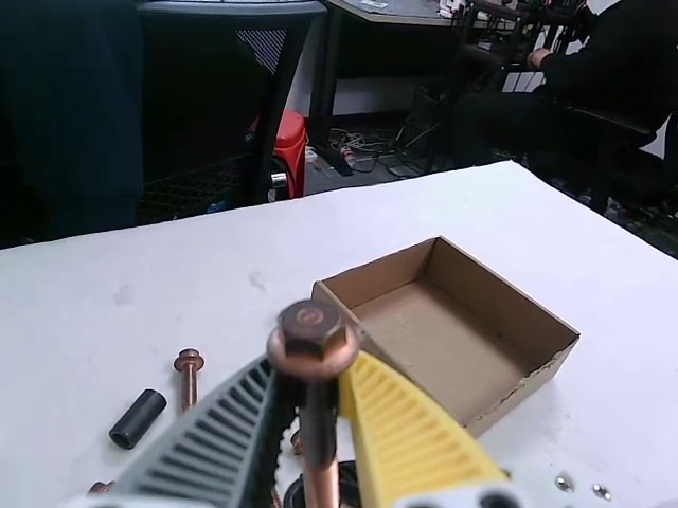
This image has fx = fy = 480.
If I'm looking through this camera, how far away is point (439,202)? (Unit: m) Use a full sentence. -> In camera coordinates, point (439,202) has a depth of 0.610 meters.
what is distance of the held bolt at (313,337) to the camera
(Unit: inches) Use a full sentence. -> The depth of the held bolt at (313,337) is 4.3 inches.
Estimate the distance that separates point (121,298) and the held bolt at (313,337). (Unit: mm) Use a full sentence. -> Point (121,298) and the held bolt at (313,337) are 338 millimeters apart.
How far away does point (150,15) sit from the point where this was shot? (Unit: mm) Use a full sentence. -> Seen from the camera, point (150,15) lies at a depth of 464 millimeters.
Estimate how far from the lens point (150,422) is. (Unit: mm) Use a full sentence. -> The camera sees point (150,422) at a depth of 307 millimeters.
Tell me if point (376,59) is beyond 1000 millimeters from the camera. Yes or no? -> yes
